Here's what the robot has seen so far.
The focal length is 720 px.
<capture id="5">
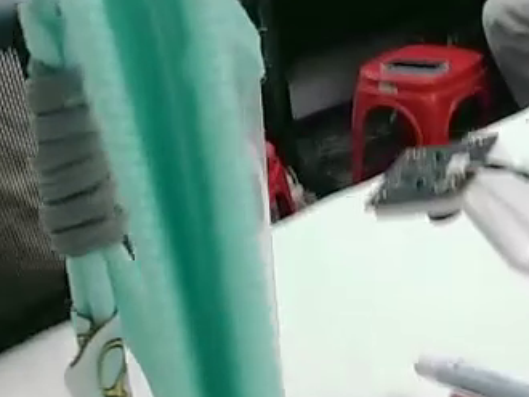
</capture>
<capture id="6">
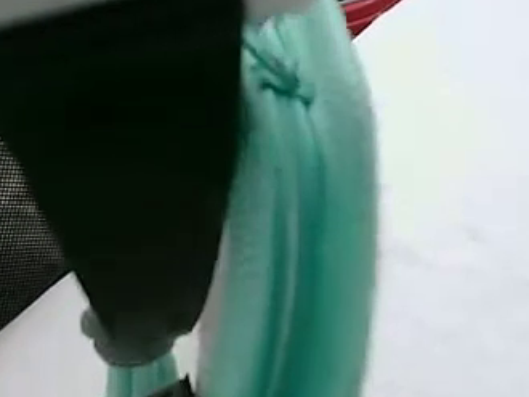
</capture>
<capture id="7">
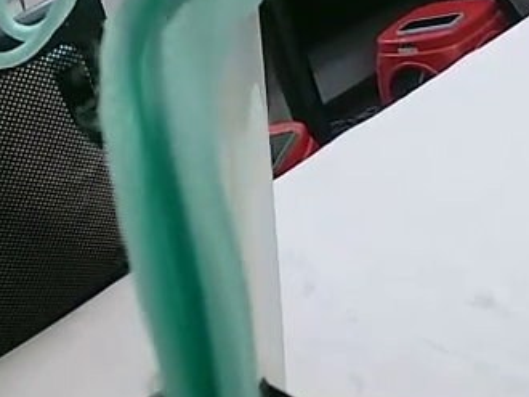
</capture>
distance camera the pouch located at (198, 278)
I'd estimate 10.2 cm.

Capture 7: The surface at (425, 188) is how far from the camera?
The camera is 45.6 cm from the surface at (425, 188).

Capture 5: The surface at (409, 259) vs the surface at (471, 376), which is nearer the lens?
It's the surface at (471, 376).

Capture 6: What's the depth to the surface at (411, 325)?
The depth is 31.7 cm.

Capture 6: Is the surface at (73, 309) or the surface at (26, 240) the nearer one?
I'd say the surface at (73, 309).

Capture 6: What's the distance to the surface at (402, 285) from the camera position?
It's roughly 34.2 cm from the lens.

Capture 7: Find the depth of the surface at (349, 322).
36.6 cm.

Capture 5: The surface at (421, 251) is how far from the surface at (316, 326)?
roughly 10.9 cm

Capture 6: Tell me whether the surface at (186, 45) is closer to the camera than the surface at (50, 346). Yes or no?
yes

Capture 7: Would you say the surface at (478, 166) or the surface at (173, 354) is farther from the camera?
Probably the surface at (478, 166).

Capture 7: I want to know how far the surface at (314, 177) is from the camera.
Maybe 52.4 cm.

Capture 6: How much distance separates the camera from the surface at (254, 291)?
That's 9.8 cm.

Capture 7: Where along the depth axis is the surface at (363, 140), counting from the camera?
55.0 cm or so.

